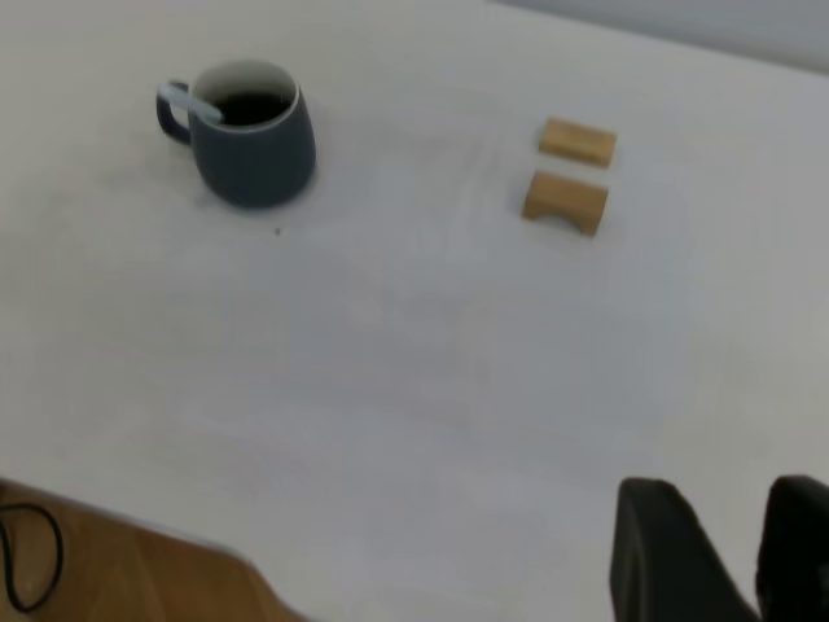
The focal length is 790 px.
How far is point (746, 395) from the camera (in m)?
0.556
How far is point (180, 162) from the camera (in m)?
0.649
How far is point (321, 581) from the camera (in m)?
0.476
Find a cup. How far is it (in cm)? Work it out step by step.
Position in the image: (253, 157)
Endpoints: (217, 66), (263, 207)
Span in the image = sqrt((263 - 217)**2 + (207 - 66)**2) = 148 px
Actual span ~ 11.0 cm
Depth = focal length * actual span / span in the image = 790 * 11.0 / 148 = 58.7 cm
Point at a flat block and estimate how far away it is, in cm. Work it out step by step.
Position in the image: (578, 140)
Endpoints: (541, 132), (613, 151)
Span in the image = sqrt((613 - 541)**2 + (151 - 132)**2) = 74 px
Actual span ~ 6.3 cm
Depth = focal length * actual span / span in the image = 790 * 6.3 / 74 = 67.3 cm
